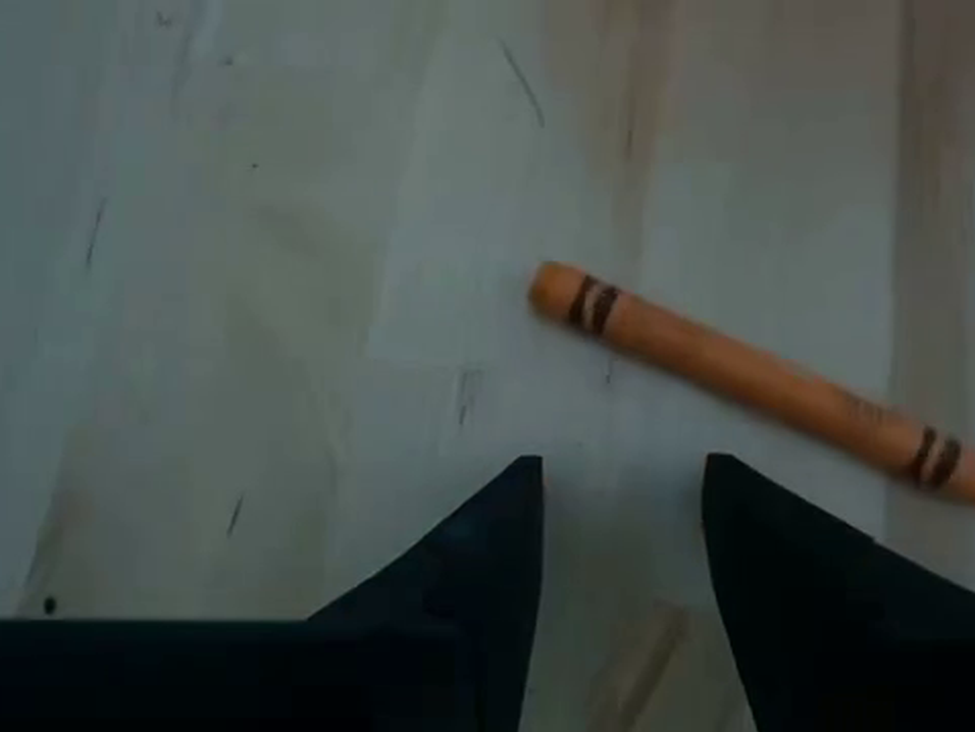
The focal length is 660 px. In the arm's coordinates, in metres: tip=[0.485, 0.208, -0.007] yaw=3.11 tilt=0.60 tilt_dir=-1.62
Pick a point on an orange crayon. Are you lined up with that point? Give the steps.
Orange crayon: pixel (908, 449)
Where the gripper would land, going straight down: (623, 481)
Gap right in the image: about 0.044 m
Gap up in the image: about 0.004 m
Image right, in the arm's axes = (cos(yaw), sin(yaw)) = (cos(3.11), sin(3.11)) = (-1.000, 0.032)
Image up, in the arm's axes = (-sin(yaw), cos(yaw)) = (-0.032, -1.000)
Move = gap right * image right + gap up * image up = 0.044 * (-1.000, 0.032) + 0.004 * (-0.032, -1.000) = (-0.044, -0.003) m
Target = tip + move = (0.485, 0.208) + (-0.044, -0.003) = (0.441, 0.205) m
Length of the move = sqrt((-0.044)^2 + (-0.003)^2) = 0.044 m
Lined up (within 0.02 m)? 0.044 >= 0.02, so no
